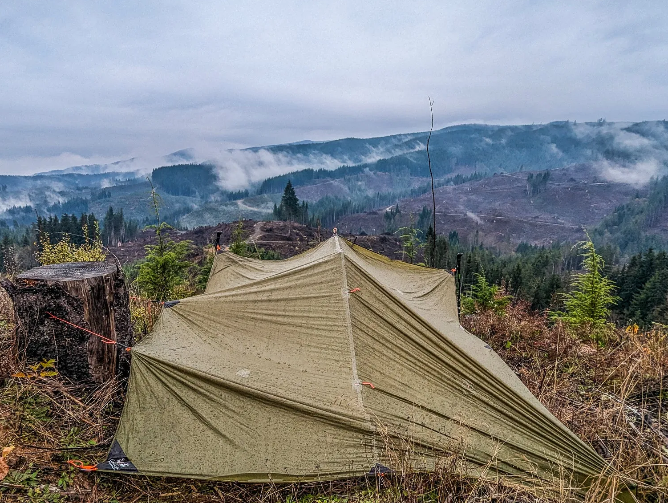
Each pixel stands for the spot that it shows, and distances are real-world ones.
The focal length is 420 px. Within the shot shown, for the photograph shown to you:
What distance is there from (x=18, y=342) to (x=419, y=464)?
4.24m

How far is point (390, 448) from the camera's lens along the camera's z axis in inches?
140

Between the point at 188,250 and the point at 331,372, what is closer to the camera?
the point at 331,372

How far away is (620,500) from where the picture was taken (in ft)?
10.7

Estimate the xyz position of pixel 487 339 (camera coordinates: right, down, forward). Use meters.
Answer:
(2.96, 1.73, 8.09)

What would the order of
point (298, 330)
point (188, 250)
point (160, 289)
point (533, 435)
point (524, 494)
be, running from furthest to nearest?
point (188, 250), point (160, 289), point (298, 330), point (533, 435), point (524, 494)

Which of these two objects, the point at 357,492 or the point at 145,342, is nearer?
the point at 357,492

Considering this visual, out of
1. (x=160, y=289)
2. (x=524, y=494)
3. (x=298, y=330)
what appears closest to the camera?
(x=524, y=494)

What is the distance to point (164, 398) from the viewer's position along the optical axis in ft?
12.8

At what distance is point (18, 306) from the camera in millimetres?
4291

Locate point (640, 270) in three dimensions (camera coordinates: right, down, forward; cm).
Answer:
(4378, 302, 6103)

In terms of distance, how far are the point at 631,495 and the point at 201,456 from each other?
11.6 feet

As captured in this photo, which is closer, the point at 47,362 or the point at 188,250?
the point at 47,362

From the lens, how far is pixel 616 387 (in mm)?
5495

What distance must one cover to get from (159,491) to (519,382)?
384cm

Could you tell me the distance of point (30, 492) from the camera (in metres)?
3.03

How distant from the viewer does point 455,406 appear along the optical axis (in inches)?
164

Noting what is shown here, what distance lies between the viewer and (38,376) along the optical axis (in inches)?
166

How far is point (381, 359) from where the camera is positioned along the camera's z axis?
443 cm

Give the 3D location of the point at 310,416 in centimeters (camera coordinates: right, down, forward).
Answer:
(-22, 154, 378)

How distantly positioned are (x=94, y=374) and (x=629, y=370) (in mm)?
6061

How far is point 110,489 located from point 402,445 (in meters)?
2.50

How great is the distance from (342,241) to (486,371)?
13.5ft
